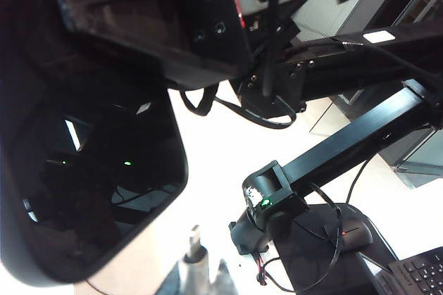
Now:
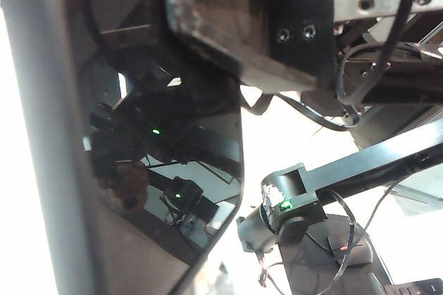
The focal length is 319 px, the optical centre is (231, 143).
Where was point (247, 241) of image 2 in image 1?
[241, 244]
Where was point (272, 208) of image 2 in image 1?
[254, 208]
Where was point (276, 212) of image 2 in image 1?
[258, 211]
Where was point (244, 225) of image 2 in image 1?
[236, 230]
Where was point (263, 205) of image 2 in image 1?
[247, 207]
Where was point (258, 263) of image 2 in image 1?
[255, 263]
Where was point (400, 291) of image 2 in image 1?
[404, 266]
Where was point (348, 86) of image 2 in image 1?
[278, 88]
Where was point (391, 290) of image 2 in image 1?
[396, 267]
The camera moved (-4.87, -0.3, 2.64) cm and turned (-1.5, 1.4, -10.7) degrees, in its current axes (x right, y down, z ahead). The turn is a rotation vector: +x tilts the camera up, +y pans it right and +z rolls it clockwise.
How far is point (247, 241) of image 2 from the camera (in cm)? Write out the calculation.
Match in image 1: (241, 244)
Lens distortion: small
Corrected for the turn = (241, 244) rotated by (1.5, -1.4, 10.7) degrees = (215, 234)
Shift in x = 215 - 247 = -32 px
Pixels from centre = 215 - 231 = -16 px
Depth = (focal length * move right - pixels from centre * move ahead) / shift = (319 * (-4.87) - (-16) * 2.64) / (-32) = (-1553.53 - (-42.24)) / (-32) = -1511.29 / (-32) = 47.2 cm
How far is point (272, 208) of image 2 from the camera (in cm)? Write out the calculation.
Match in image 1: (254, 208)
Lens distortion: small
Corrected for the turn = (254, 208) rotated by (1.5, -1.4, 10.7) degrees = (235, 202)
Shift in x = 235 - 272 = -37 px
Pixels from centre = 235 - 231 = 4 px
Depth = (focal length * move right - pixels from centre * move ahead) / shift = (319 * (-4.87) - 4 * 2.64) / (-37) = (-1553.53 - 10.56) / (-37) = -1564.09 / (-37) = 42.3 cm
